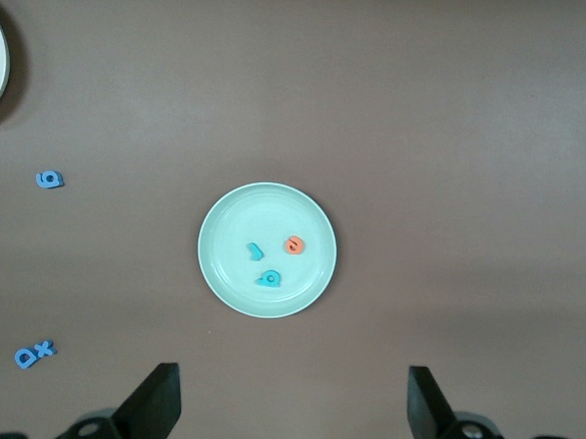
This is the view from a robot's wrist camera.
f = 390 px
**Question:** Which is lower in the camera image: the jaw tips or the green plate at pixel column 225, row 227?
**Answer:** the jaw tips

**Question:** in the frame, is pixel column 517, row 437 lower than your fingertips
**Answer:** yes

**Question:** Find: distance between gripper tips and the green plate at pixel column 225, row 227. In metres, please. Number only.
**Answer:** 0.433

